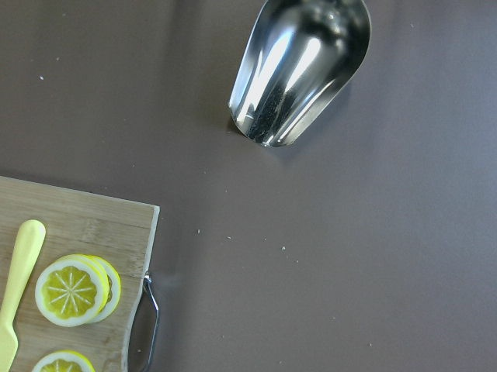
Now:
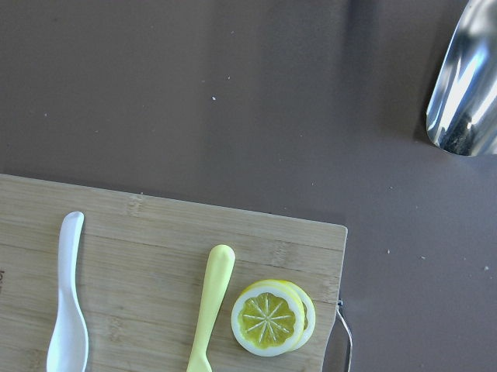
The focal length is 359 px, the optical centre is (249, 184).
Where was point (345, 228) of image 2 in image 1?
[156, 207]
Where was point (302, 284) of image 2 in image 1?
[110, 259]
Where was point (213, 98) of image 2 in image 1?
[41, 78]
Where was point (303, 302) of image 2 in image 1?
[108, 276]
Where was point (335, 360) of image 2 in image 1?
[145, 332]
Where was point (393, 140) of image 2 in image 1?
[209, 129]
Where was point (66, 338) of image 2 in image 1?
out of view
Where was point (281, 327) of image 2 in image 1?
[83, 299]
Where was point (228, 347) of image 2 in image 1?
[37, 319]
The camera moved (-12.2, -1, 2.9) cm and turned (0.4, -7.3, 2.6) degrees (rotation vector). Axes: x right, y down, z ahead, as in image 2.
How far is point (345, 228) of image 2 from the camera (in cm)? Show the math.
In image 1: (156, 207)
Lens distortion: small
Without the rotation = (156, 207) rotated by (-0.4, 7.3, -2.6) degrees = (205, 212)
Parallax in x = 205 − 345 = -140 px
Pixels from centre = 205 − 249 = -44 px
Depth = (focal length × move right − pixels from centre × move ahead) ÷ parallax = (359 × (-12.2) − (-44) × 2.9) ÷ (-140) = (-4379.8 − (-127.6)) ÷ (-140) = -4252.2 ÷ (-140) = 30.4 cm
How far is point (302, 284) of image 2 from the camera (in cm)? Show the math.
In image 1: (110, 259)
Lens distortion: small
Without the rotation = (110, 259) rotated by (-0.4, 7.3, -2.6) degrees = (164, 264)
Parallax in x = 164 − 302 = -138 px
Pixels from centre = 164 − 249 = -85 px
Depth = (focal length × move right − pixels from centre × move ahead) ÷ parallax = (359 × (-12.2) − (-85) × 2.9) ÷ (-138) = (-4379.8 − (-246.5)) ÷ (-138) = -4133.3 ÷ (-138) = 30.0 cm
